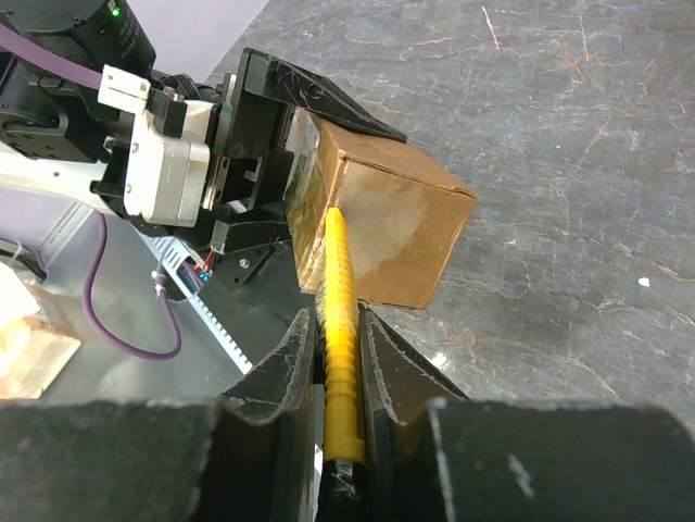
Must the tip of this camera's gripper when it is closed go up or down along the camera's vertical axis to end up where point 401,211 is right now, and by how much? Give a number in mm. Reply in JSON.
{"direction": "up", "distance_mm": 45}

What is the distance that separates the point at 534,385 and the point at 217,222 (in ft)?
0.843

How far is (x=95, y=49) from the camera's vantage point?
223 millimetres

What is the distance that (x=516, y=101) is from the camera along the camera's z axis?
1.336 feet

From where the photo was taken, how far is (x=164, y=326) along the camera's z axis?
0.513 metres

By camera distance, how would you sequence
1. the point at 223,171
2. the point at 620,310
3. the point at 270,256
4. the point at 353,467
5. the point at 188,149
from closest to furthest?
the point at 353,467 < the point at 188,149 < the point at 223,171 < the point at 620,310 < the point at 270,256

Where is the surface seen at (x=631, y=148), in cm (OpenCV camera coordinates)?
(23.5, -9.4, 34.6)

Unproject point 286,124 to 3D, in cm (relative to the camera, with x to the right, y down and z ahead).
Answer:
(-3.9, -9.1, 28.0)

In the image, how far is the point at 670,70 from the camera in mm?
353

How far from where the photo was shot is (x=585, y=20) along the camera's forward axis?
1.326 ft

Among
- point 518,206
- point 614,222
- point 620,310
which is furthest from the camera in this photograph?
point 518,206

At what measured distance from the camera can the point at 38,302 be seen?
576 millimetres

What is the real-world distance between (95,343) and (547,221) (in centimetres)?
56.1

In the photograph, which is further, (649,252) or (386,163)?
(649,252)

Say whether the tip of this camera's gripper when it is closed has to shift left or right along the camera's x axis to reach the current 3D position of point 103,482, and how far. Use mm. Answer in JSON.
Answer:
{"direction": "left", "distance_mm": 16}

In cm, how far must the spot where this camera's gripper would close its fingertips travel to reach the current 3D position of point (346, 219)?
6.5

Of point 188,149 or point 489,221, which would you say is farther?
point 489,221

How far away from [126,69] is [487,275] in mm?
301

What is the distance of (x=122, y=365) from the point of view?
1.713ft

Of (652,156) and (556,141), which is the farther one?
(556,141)

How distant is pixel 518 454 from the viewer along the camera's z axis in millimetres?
32

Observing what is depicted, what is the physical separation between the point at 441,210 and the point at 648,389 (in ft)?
0.699

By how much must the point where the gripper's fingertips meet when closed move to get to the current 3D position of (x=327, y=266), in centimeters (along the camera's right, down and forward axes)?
(-0.4, -1.9, -0.8)

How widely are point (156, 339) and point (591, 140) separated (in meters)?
0.505

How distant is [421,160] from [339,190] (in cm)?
7.6

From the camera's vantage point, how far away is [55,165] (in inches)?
15.24

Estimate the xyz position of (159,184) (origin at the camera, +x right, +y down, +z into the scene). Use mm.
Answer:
(-86, -36, 194)
